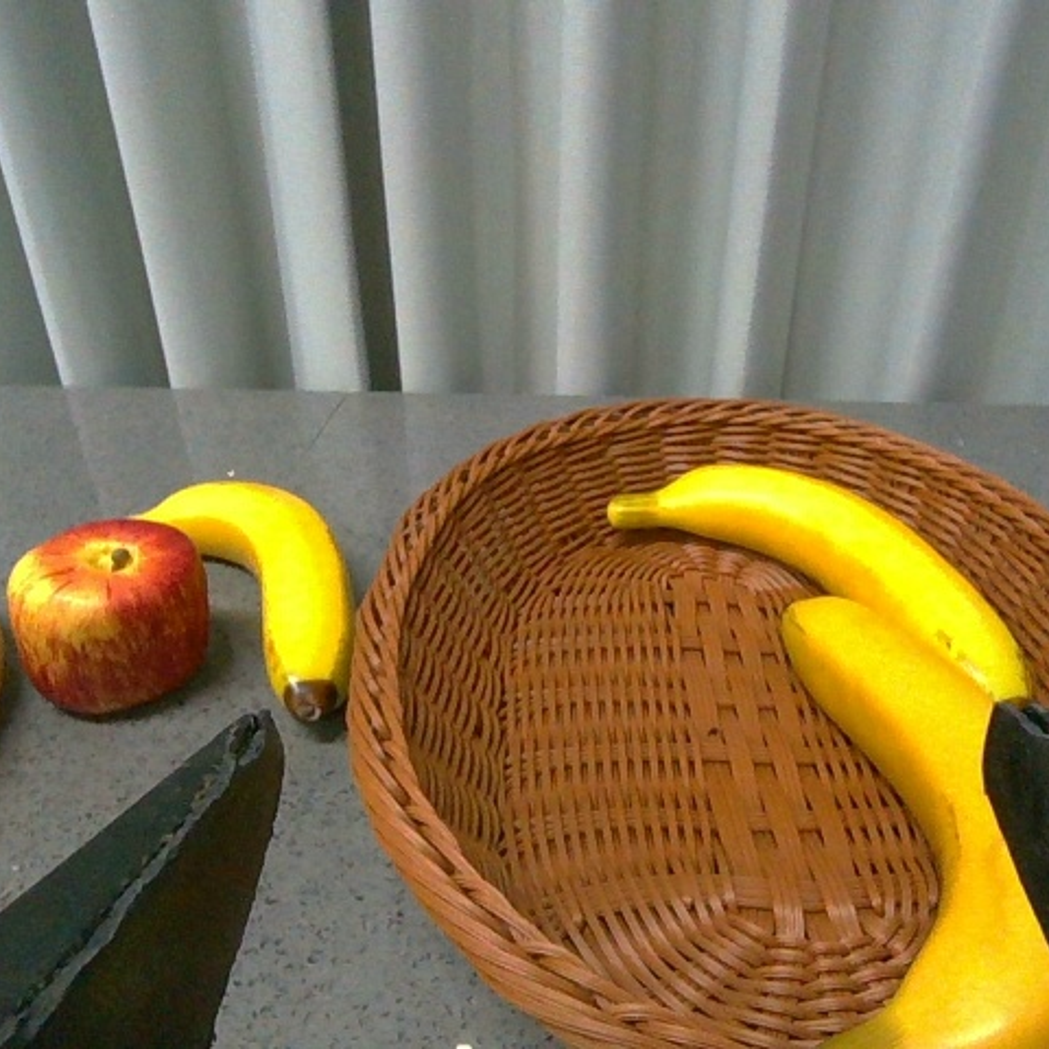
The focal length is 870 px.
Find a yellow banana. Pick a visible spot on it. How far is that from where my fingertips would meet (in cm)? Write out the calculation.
Where the fingertips would meet: pixel (605, 730), depth: about 10.0 cm
Yellow banana: pixel (829, 534), depth: about 37.0 cm
Forward = object depth - fingertip depth = 37.0 - 10.0 = 27.0 cm
Right of the fingertips: about 11.6 cm
Down from the fingertips: about -2.3 cm
Distance = sqrt(forward^2 + right^2 + down^2) = sqrt(27.0^2 + 11.6^2 + (-2.3)^2) = 29.5 cm
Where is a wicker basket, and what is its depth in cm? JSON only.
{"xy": [610, 792], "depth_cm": 28.5}
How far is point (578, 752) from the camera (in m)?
0.30
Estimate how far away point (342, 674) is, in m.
0.32
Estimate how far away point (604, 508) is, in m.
0.42
